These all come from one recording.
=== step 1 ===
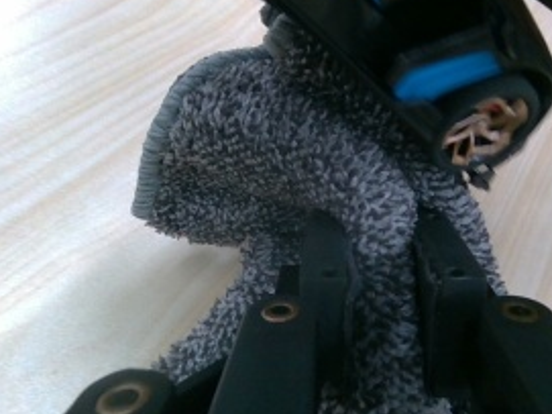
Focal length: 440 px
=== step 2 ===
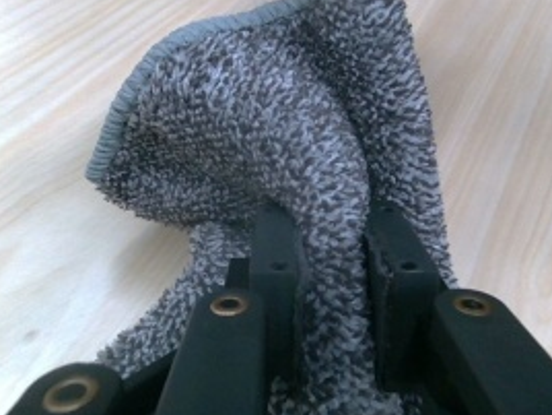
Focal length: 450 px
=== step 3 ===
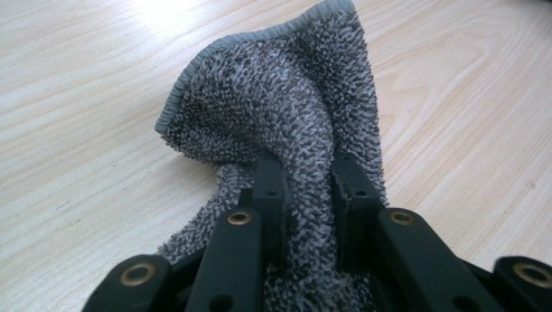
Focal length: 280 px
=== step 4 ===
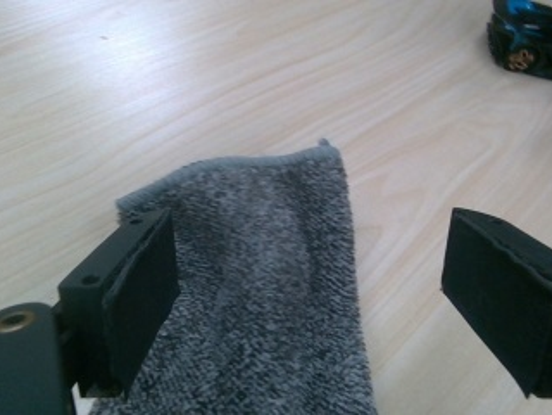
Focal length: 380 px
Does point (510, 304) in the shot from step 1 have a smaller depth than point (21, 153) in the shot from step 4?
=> yes
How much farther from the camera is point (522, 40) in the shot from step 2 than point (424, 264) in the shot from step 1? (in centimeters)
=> 21.6 cm
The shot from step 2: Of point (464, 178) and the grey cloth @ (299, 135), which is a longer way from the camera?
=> point (464, 178)
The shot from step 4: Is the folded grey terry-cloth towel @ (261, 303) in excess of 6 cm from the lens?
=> yes
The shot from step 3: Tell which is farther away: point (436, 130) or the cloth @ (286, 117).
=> point (436, 130)
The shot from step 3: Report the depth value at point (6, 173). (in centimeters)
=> 13.6 cm
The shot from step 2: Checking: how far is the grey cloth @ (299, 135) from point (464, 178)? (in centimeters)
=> 16.8 cm
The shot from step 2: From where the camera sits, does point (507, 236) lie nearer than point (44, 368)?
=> no
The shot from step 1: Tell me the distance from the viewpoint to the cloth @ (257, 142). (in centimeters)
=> 9.2 cm
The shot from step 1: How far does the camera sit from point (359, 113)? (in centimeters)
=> 8.8 cm
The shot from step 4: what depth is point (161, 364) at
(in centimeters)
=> 12.4 cm
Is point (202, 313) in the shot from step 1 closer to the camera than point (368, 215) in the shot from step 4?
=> yes
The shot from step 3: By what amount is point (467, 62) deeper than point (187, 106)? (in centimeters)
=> 11.5 cm
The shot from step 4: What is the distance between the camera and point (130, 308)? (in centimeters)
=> 7.3 cm
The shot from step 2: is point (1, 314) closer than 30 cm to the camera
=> yes
